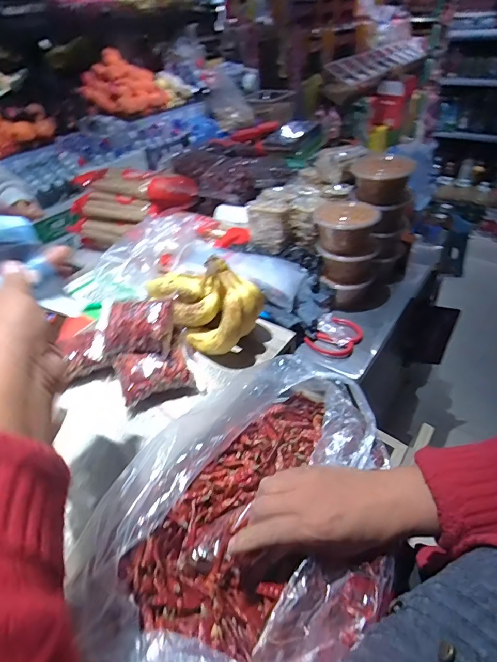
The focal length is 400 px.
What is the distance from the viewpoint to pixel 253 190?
915mm

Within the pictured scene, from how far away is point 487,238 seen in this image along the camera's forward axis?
223.6 cm

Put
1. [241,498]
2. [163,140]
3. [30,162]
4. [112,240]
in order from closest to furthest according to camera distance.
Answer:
[241,498] < [112,240] < [30,162] < [163,140]

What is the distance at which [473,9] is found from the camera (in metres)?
1.758

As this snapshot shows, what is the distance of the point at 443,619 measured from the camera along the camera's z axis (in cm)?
25.0

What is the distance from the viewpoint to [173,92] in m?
2.473

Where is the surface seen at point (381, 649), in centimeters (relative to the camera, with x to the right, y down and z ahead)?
(8.2, 19.7, 24.6)

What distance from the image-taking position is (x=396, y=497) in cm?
35.3

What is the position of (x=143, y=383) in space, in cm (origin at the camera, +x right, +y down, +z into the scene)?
(-13.6, 6.8, 51.8)

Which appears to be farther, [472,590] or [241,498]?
[241,498]

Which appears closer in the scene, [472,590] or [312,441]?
[472,590]

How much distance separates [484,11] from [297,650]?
2.316 metres

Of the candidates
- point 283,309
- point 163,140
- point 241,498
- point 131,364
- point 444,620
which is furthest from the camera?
point 163,140

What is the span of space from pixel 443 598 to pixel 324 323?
46.5cm

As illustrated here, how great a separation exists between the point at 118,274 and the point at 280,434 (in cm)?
41.6

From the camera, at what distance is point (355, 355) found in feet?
2.154

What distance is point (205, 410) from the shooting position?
0.462 metres

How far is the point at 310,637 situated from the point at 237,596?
73 mm

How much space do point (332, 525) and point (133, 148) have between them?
2077 millimetres

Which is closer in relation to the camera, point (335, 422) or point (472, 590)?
point (472, 590)

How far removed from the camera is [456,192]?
2.287 m

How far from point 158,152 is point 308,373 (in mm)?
2024

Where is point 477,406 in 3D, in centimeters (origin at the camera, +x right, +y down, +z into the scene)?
(90.7, 29.7, 157.6)
